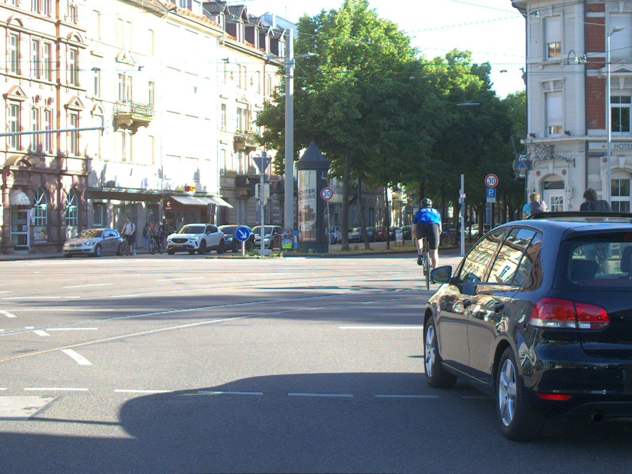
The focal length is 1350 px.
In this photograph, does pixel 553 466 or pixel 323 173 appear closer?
pixel 553 466

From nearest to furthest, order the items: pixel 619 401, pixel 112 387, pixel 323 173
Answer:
pixel 619 401
pixel 112 387
pixel 323 173

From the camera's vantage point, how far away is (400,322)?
59.3 ft

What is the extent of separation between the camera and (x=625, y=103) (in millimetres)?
57952

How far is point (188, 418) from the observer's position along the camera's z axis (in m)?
9.55

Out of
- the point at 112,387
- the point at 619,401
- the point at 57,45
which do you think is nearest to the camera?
the point at 619,401

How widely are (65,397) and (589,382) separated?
432 centimetres

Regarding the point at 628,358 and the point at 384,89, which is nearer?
the point at 628,358

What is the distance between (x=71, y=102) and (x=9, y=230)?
962cm

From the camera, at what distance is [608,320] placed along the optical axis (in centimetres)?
807

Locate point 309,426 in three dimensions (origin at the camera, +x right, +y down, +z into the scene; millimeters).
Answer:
(-43, 1304, 9375)

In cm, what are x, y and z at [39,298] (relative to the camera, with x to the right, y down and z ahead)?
(-461, 102, 2249)

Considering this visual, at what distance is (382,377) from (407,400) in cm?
139

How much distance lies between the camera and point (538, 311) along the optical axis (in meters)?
8.48

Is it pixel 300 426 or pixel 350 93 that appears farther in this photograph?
pixel 350 93

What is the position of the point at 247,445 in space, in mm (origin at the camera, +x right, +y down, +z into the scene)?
(-434, 1314, 8601)

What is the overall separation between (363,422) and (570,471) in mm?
2012

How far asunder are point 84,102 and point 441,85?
774 inches

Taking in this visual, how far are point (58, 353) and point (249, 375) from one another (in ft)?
8.71

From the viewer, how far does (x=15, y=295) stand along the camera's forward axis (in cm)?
2351

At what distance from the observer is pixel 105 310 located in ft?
63.3

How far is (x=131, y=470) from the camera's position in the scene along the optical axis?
7843 millimetres

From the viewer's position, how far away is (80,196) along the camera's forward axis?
245 feet
